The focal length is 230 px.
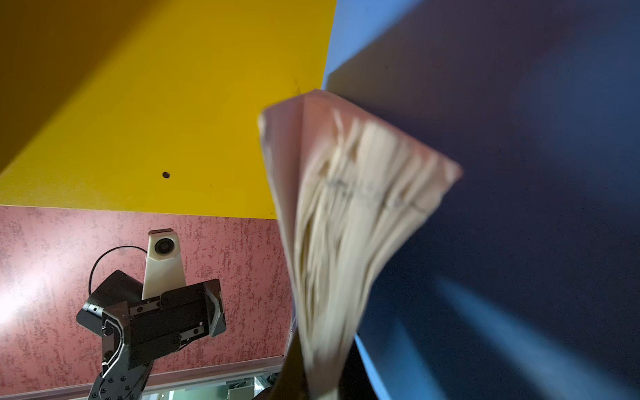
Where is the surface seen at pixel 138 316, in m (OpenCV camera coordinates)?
(-0.222, 0.134, 0.287)

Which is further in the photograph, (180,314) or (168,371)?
(168,371)

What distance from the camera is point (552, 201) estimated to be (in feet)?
0.180

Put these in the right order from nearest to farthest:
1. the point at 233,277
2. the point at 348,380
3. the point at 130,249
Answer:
the point at 348,380, the point at 130,249, the point at 233,277

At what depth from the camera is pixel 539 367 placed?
0.057 metres

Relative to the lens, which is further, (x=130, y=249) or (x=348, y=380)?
(x=130, y=249)

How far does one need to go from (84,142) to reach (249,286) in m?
0.579

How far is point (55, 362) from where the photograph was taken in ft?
1.949

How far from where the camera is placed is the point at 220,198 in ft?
0.757

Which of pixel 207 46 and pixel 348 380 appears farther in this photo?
pixel 207 46

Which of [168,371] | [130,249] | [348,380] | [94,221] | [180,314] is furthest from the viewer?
[168,371]

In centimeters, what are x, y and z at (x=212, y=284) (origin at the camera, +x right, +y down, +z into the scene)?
(-14.6, 10.7, 31.7)

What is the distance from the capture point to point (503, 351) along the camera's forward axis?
0.064 metres

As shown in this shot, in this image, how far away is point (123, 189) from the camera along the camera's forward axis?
203mm

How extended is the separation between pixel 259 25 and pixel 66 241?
0.638 metres

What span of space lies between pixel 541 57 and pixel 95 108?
0.854 feet

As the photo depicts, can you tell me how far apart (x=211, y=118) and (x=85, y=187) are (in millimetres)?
117

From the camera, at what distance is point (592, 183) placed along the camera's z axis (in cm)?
4.9

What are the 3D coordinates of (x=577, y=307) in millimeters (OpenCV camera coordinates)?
(55, 21, 51)

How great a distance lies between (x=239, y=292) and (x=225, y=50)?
637 mm

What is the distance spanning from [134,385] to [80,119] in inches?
13.45

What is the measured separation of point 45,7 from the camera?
0.149m

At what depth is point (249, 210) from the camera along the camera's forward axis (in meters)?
0.245
